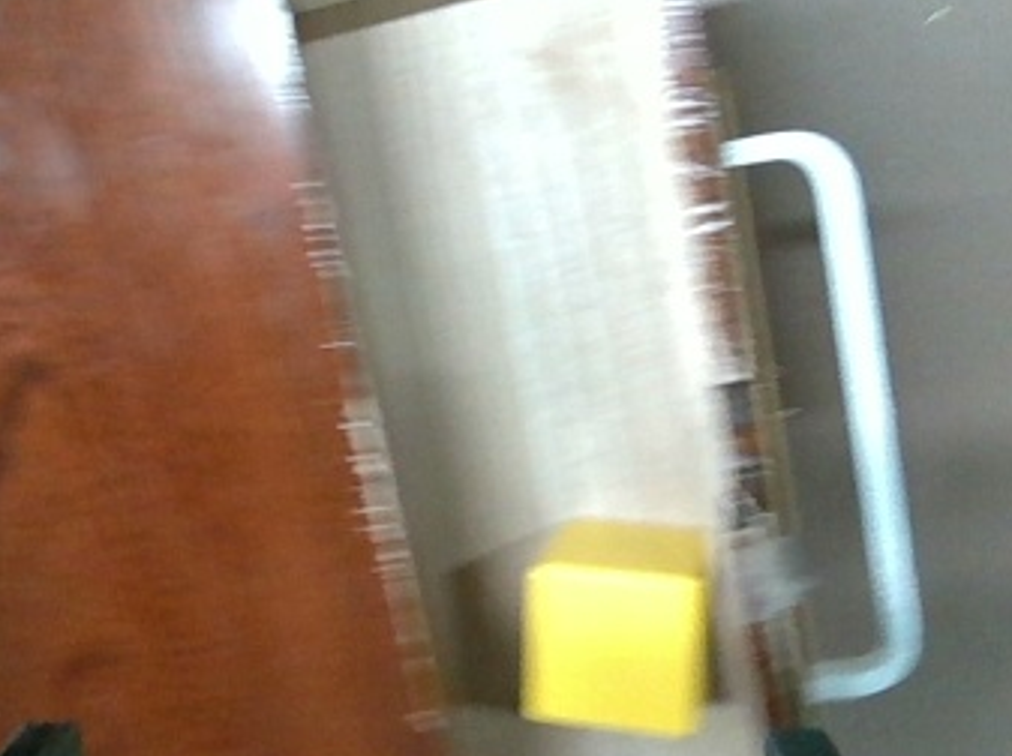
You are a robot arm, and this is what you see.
(1) To turn away from the handle, should the wrist camera pan left or right? Answer in JSON.
Solution: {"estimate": "left"}
(2) Which word wrongly describes where the yellow block seen at (617, 595) is relative to the handle, right or left? Answer in JSON.
Solution: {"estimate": "right"}
